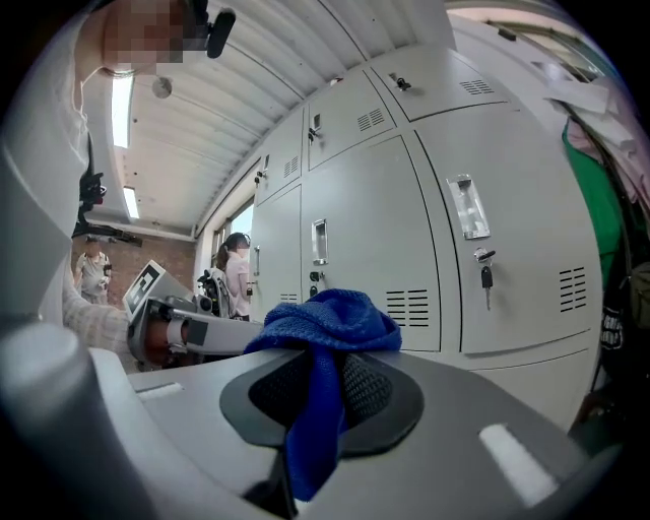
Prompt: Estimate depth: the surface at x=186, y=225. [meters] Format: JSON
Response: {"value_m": 3.427}

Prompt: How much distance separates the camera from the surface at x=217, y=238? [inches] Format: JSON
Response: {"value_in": 136.2}

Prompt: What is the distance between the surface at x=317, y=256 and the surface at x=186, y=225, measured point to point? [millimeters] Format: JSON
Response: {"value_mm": 5081}

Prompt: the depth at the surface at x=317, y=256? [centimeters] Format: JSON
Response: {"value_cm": 35.6}

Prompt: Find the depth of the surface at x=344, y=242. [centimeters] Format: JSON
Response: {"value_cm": 31.5}

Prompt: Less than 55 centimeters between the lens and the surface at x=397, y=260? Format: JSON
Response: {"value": true}

